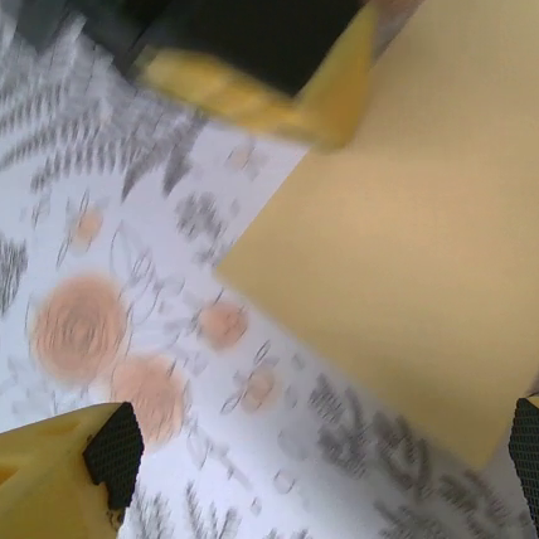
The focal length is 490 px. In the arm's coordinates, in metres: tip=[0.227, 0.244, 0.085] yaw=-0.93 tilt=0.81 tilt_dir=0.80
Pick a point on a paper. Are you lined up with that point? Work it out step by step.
Paper: at (431, 255)
Where the gripper would land if lowered vertically: (363, 421)
Offset right in the image ≈ 0.027 m
Offset up in the image ≈ 0.055 m
Image right, in the arm's axes = (cos(yaw), sin(yaw)) = (cos(-0.93), sin(-0.93)) = (0.598, -0.802)
Image up, in the arm's axes = (-sin(yaw), cos(yaw)) = (0.802, 0.598)
Move = offset right × image right + offset up × image up = 0.027 × (0.598, -0.802) + 0.055 × (0.802, 0.598) = (0.060, 0.011) m
New position = tip + move = (0.227, 0.244) + (0.060, 0.011) = (0.287, 0.255) m
Length of the move = √(0.060² + 0.011²) = 0.061 m
Lined up (within 0.02 m)? 0.061 ≥ 0.02, so no
